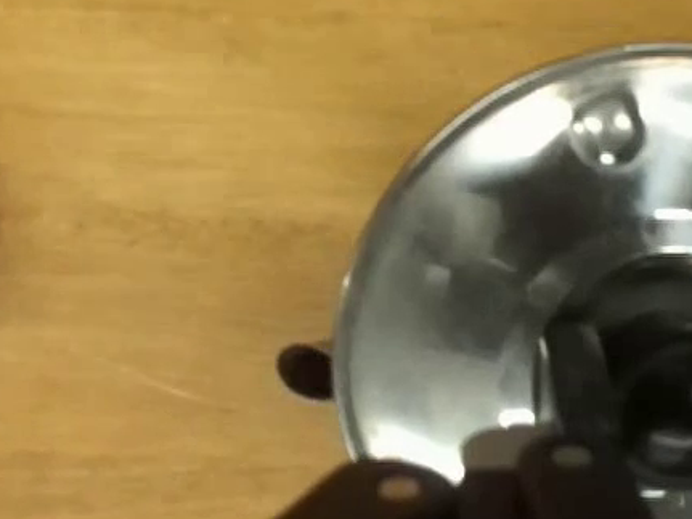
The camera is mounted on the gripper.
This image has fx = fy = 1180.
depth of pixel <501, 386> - 17.6 cm
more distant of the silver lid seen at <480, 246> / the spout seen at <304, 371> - the spout
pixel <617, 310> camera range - 16.3 cm
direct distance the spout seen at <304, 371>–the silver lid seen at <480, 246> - 16.3 cm
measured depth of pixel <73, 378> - 33.1 cm
